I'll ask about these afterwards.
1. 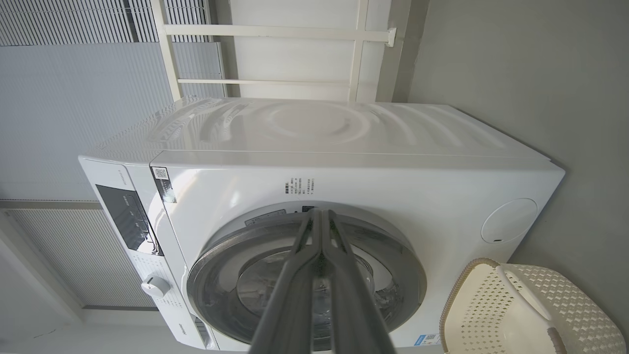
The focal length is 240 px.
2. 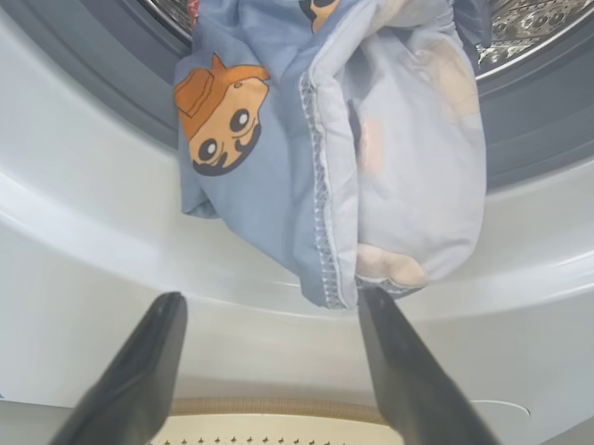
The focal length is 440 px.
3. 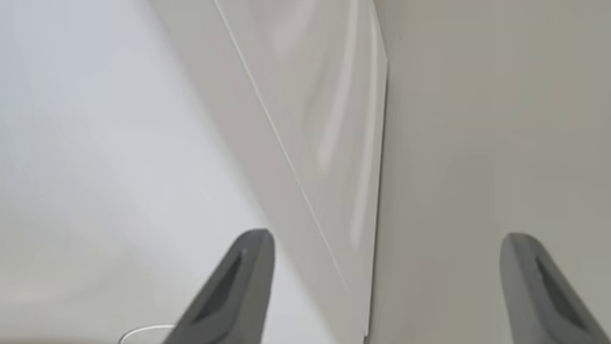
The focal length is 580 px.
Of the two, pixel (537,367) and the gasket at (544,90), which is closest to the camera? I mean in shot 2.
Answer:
The gasket at (544,90) is nearer the lens.
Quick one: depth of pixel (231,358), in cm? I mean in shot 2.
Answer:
Roughly 28.6 centimetres from the viewpoint.
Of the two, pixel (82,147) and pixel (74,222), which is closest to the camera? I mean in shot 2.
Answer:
It looks like pixel (82,147) is nearer.
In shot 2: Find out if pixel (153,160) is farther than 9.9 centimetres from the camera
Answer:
yes
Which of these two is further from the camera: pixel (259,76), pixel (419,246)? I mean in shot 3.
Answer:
Probably pixel (419,246).
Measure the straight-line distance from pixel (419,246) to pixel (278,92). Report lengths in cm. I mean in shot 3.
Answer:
About 22.7 centimetres, straight-line.
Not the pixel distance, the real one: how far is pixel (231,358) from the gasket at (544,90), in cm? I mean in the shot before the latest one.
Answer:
About 23.9 centimetres apart.
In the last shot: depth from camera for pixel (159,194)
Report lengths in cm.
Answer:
I'd estimate 26.6 centimetres.
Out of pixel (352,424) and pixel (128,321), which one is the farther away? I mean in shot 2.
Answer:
It would be pixel (352,424).
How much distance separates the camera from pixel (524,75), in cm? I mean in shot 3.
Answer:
About 57.0 centimetres.
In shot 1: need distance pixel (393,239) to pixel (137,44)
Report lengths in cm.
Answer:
Estimated: 123.0 centimetres.
